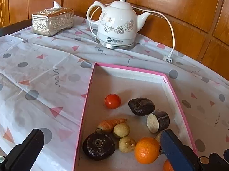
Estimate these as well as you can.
farther from camera: the red tomato at (x=112, y=101) or the small carrot at (x=111, y=123)?
red tomato
How wide is the red tomato at (x=112, y=101), so I know how far to open the claw, in metres? Leave out the unit.
0.030
distance camera the white electric kettle at (x=118, y=26)
In metres, please. Leave out the unit.
0.430
Distance, the white electric kettle at (x=118, y=26) to the small carrot at (x=111, y=123), in metres? Leave out the unit.
0.341
From this vantage point, how far off is the tissue box at (x=53, y=20), in metres? Leave out the unit.
0.491
